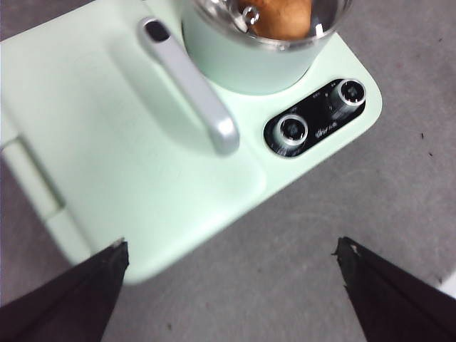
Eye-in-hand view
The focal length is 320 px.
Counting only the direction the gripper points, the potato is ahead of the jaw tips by 21.6 cm.
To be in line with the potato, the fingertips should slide 4.4 cm right.
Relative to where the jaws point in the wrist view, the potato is 9.5 cm up.
